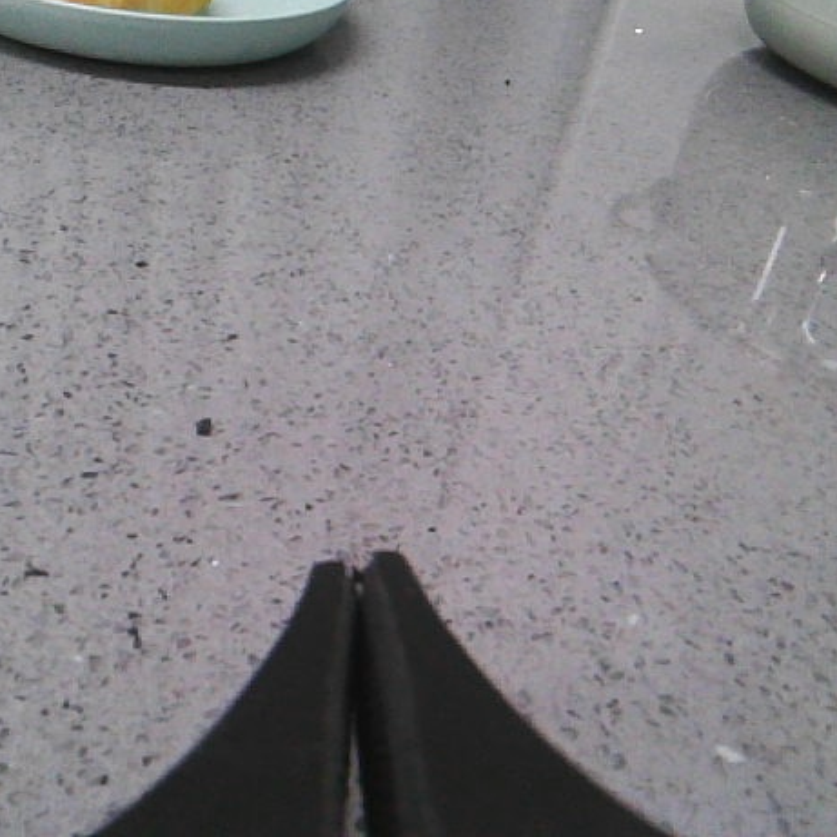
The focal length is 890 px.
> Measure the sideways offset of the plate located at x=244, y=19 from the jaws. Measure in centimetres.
Left 4.5 centimetres.
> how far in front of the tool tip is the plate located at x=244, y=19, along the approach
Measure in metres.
0.281 metres.
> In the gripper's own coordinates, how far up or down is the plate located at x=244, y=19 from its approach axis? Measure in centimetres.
Up 8.1 centimetres.
